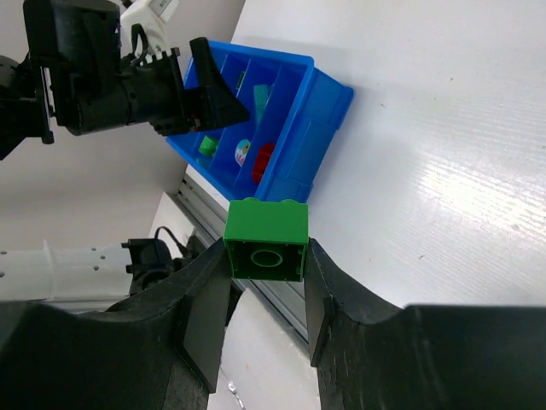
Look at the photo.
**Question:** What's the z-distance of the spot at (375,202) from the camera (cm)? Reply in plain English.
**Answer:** The camera sees the spot at (375,202) at a depth of 37.3 cm.

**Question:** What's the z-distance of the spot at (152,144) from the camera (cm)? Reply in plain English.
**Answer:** The camera sees the spot at (152,144) at a depth of 73.7 cm.

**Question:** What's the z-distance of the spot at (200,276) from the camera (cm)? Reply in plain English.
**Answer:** The camera sees the spot at (200,276) at a depth of 9.7 cm.

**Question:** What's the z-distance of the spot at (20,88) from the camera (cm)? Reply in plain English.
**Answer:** The camera sees the spot at (20,88) at a depth of 28.0 cm.

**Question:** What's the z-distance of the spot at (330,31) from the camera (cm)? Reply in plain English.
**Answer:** The camera sees the spot at (330,31) at a depth of 47.4 cm.

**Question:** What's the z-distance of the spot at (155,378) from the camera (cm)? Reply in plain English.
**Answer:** The camera sees the spot at (155,378) at a depth of 6.2 cm.

